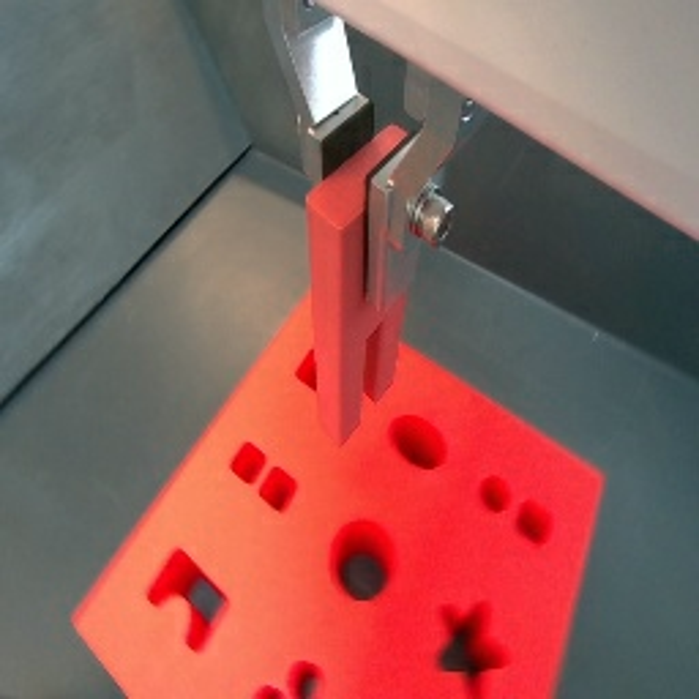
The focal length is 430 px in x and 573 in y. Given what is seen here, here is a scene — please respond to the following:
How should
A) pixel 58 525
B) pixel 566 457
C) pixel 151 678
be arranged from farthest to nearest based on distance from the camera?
pixel 58 525, pixel 566 457, pixel 151 678

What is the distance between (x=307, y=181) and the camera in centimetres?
48.5

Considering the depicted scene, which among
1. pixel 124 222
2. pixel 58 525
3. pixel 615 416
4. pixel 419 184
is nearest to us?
pixel 419 184

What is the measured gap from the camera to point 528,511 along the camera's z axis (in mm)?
267

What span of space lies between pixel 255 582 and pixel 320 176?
0.615 feet

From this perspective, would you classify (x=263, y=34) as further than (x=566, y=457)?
Yes

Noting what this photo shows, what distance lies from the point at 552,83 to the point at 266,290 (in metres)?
0.363

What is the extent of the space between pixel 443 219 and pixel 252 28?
42.5 centimetres

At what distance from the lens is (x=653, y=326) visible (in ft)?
1.167

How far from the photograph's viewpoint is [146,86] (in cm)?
44.4

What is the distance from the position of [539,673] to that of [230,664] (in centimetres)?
16.3

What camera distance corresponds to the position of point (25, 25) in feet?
1.262

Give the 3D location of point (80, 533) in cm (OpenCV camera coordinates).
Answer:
(-19.0, 10.1, 30.6)

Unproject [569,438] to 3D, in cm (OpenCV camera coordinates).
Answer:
(18.1, 5.3, 33.7)

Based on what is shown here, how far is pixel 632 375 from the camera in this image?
0.362 m

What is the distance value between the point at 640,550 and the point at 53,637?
1.317ft

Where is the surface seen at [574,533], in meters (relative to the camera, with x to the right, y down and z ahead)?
(0.140, 0.083, 0.253)

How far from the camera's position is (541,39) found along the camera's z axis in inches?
2.48

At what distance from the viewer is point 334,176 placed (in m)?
0.124

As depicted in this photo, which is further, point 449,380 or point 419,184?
point 449,380

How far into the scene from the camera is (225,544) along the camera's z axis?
25.4 centimetres

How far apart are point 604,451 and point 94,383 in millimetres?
423

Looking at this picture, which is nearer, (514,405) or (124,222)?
(514,405)
